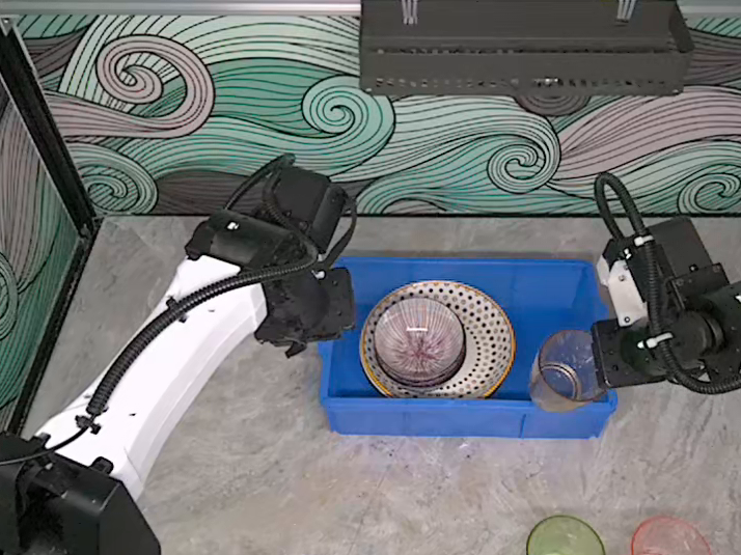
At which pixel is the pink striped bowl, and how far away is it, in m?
(419, 339), 0.988 m
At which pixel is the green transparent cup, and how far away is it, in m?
(567, 554), 0.869 m
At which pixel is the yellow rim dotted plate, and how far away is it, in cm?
(489, 330), 103.7 cm
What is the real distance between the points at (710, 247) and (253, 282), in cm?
87.4
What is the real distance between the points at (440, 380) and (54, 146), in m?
0.686
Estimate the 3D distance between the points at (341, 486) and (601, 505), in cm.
32.0
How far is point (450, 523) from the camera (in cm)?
90.6
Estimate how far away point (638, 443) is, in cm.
97.5
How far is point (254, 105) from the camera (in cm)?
112.2
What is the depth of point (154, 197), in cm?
124.4
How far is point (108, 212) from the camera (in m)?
1.264
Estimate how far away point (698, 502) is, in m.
0.927
